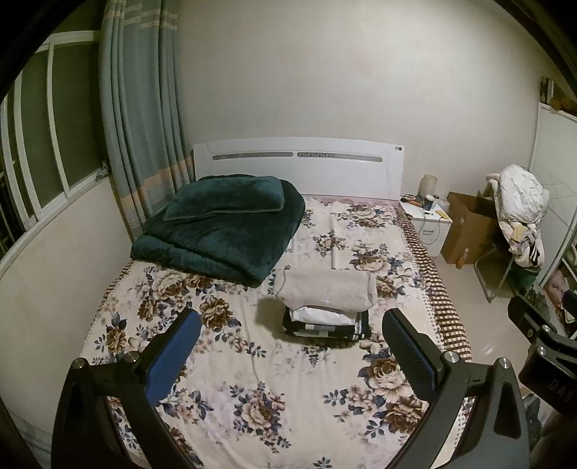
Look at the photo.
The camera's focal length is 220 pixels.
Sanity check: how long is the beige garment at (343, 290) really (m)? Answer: 0.35
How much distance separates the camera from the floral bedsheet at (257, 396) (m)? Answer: 0.58
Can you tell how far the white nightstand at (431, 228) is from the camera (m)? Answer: 1.58
